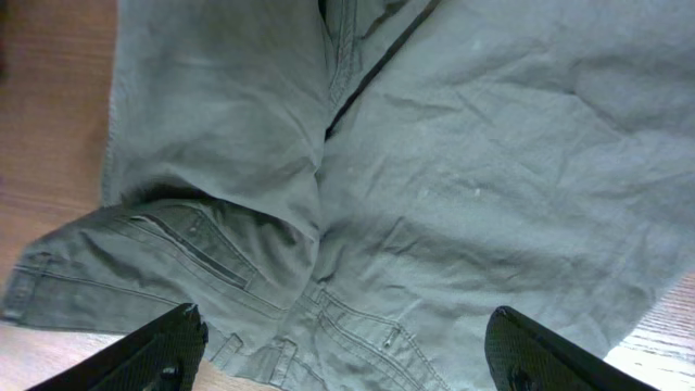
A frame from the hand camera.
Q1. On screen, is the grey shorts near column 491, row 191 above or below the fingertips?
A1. above

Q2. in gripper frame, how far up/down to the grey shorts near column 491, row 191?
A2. down by 32 mm

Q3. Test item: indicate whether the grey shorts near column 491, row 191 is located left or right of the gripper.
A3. right

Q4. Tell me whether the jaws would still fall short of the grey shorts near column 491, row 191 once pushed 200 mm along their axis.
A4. no

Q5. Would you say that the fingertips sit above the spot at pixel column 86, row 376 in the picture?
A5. yes

